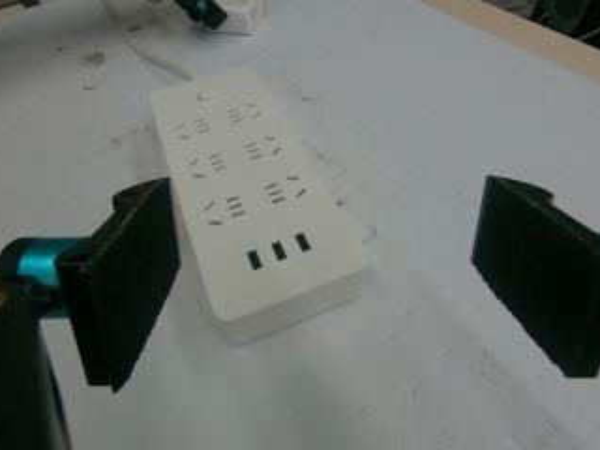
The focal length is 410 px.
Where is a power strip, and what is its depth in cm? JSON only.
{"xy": [282, 255], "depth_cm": 21.8}
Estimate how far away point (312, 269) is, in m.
0.212
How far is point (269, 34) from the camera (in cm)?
42.9
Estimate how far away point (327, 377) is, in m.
0.206
